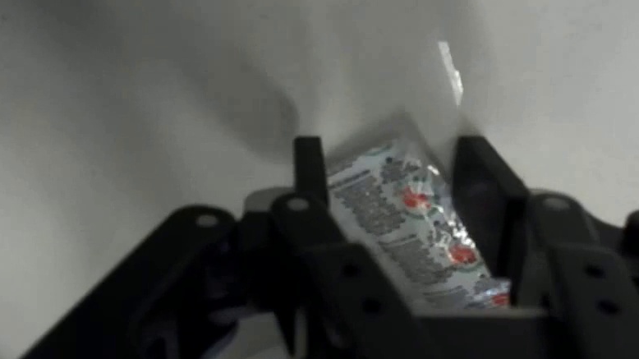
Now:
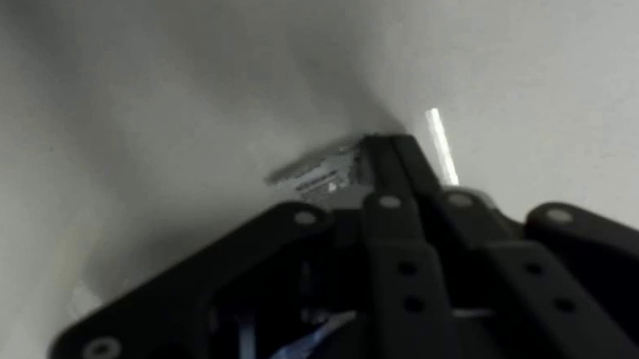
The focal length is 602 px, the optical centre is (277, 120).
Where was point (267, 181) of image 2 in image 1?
hidden
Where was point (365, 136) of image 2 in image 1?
moved
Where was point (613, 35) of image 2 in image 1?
[638, 58]
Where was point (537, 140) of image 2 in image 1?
[565, 161]
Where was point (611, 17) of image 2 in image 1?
[635, 40]
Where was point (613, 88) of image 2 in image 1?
out of view
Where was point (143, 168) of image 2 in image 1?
[180, 188]
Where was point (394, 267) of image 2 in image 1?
on the gripper
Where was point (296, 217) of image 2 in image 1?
on the gripper
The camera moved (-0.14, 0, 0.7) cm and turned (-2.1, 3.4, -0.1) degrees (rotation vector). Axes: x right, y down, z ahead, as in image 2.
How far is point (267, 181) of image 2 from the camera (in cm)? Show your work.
Match in image 1: hidden, so can't triangulate
Estimated depth ≈ 18.4 cm
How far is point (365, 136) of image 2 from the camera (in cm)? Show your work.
Match in image 1: it moved, so can't triangulate
Estimated depth ≈ 16.7 cm
